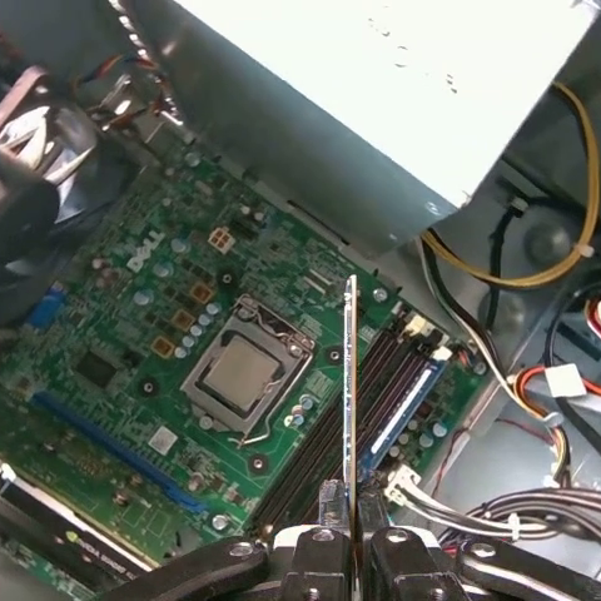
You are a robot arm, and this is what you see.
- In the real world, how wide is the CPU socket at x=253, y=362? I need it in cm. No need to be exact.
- 5 cm
